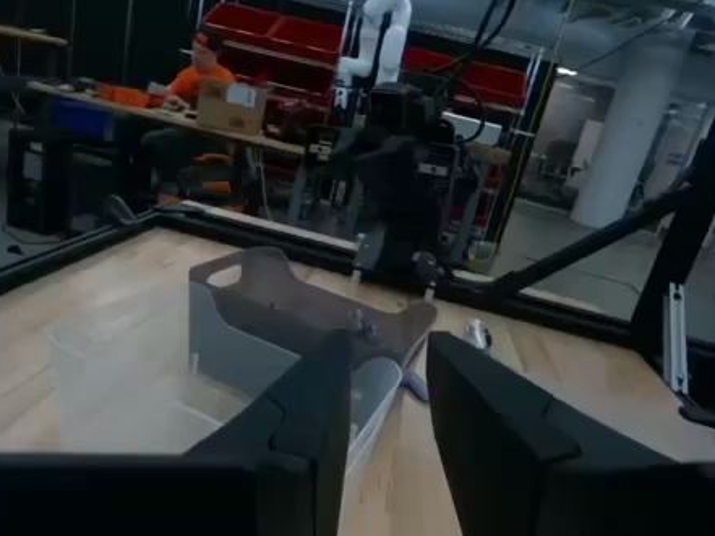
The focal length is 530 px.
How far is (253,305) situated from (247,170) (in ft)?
8.66

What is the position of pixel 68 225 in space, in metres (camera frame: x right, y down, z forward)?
(-1.600, -0.233, 2.866)

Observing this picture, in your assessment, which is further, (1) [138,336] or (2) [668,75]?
(2) [668,75]

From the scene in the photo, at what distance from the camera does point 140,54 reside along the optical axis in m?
4.47

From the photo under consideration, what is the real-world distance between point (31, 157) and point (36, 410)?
295.7 centimetres

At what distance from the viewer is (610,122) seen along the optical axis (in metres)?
4.75

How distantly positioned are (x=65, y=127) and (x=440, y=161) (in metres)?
3.10

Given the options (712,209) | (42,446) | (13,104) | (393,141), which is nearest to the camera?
(42,446)

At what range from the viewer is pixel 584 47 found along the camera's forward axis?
15.758ft

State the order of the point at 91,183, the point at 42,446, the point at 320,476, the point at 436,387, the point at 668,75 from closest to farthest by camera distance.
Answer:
the point at 320,476
the point at 436,387
the point at 42,446
the point at 91,183
the point at 668,75

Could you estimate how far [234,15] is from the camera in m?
4.03

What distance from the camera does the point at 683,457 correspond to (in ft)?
1.60

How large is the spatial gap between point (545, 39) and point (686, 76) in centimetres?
126.2

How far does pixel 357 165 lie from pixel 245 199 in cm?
245.9

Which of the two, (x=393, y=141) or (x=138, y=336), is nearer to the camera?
(x=138, y=336)

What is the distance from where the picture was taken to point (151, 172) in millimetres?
3038

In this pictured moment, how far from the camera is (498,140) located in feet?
8.79

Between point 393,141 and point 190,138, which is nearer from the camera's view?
point 393,141

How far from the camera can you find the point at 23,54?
3546 mm

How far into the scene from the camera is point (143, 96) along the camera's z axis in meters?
2.95

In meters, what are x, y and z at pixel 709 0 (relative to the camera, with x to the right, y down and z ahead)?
(2.968, -2.258, 4.438)

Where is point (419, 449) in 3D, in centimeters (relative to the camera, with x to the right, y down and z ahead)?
(4.8, 14.1, 40.8)

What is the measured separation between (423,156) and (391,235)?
170mm
